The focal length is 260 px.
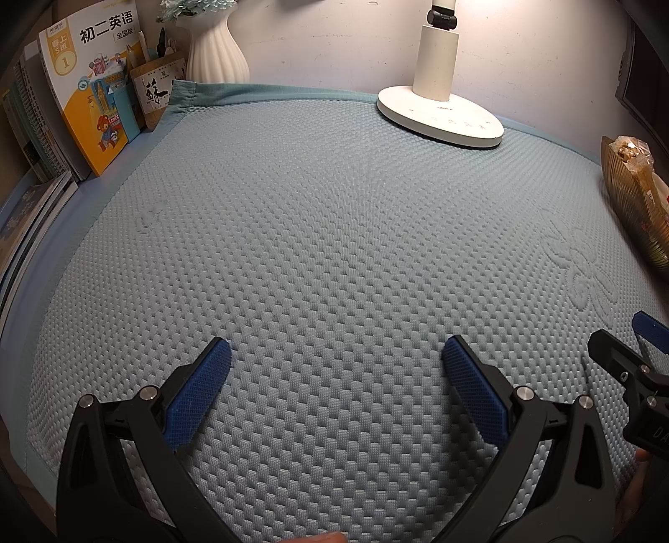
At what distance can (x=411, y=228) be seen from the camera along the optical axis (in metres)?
0.15

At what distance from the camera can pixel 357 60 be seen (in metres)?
0.28

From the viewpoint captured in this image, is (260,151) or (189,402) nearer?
(189,402)

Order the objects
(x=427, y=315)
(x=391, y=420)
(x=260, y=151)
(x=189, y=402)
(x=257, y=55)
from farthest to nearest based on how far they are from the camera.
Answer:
(x=257, y=55)
(x=260, y=151)
(x=427, y=315)
(x=391, y=420)
(x=189, y=402)

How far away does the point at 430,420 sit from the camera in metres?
0.09

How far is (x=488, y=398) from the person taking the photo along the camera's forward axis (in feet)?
0.21

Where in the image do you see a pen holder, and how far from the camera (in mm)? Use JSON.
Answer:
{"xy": [156, 87], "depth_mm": 239}

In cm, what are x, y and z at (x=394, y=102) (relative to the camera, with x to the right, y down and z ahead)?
(6.6, -18.3, 23.6)

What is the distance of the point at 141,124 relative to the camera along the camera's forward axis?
11.74 inches

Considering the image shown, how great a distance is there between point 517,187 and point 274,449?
0.25 m

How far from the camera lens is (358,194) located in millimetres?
166

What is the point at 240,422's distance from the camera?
0.293ft

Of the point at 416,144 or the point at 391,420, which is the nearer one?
the point at 391,420

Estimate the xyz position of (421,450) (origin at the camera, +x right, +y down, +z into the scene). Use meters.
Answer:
(0.036, 0.074, 0.082)

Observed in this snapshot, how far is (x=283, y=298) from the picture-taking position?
0.12m

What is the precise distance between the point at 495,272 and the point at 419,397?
8.5 cm

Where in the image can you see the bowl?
[627,200]

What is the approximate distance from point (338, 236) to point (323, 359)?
0.228ft

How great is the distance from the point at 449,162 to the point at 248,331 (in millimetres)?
198
